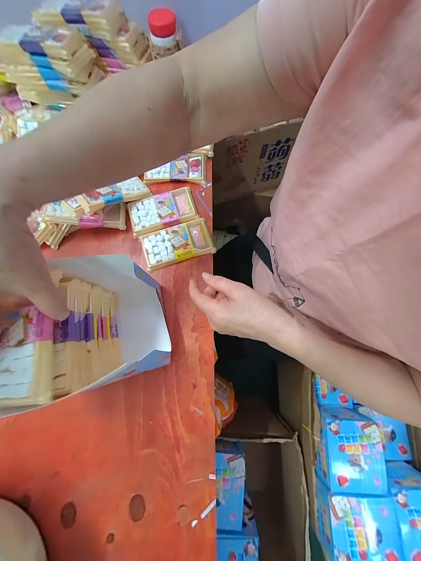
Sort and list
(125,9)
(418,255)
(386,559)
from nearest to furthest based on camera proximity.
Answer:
(418,255) < (125,9) < (386,559)

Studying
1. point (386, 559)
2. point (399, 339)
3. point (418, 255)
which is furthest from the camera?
point (386, 559)

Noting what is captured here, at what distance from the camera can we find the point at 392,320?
8.05 inches

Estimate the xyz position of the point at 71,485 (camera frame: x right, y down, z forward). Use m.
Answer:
(-0.213, 0.313, 0.306)

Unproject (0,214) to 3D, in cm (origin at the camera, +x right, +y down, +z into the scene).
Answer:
(-14.9, -4.7, 14.2)

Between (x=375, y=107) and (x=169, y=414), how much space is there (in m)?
0.441

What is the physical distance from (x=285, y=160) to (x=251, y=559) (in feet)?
3.918

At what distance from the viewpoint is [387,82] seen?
0.147 metres

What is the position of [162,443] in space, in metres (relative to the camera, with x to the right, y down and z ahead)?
(-0.076, 0.259, 0.319)

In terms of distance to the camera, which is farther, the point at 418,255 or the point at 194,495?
the point at 194,495

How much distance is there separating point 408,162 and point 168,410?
1.363ft

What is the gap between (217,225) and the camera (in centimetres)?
110.8

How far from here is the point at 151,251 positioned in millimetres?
389

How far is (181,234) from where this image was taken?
393 millimetres

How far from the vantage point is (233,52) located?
7.01 inches

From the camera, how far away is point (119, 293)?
1.191ft

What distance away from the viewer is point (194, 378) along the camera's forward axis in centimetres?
34.4

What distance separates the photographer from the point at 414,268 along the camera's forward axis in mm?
175

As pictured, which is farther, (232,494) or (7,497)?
(232,494)

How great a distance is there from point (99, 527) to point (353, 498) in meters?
0.603

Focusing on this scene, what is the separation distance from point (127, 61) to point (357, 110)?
458mm

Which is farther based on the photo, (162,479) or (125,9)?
(125,9)

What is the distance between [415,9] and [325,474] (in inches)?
32.02
